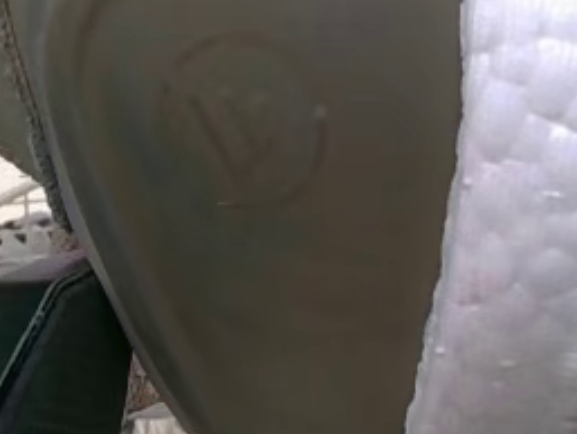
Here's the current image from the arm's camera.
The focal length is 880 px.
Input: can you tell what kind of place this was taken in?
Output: not really, it's too close up, with only small bits of background showing on the left.
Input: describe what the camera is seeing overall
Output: a smooth, dull grey-brown surface with a curved left edge fills most of the view, and it has a faint circular mark near the top. a bumpy white material that looks like foam runs down the right side. at the lower left there's a dark green object and some bright, cluttered background.
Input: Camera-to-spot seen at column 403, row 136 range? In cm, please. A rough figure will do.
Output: 6 cm
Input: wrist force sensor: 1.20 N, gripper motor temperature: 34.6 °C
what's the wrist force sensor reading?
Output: 1.20 N
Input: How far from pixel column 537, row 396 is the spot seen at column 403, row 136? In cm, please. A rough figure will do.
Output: 2 cm
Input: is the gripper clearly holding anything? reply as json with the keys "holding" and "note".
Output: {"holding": "unclear", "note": "no gripper fingers can be made out for sure, so a grasp can't be confirmed"}
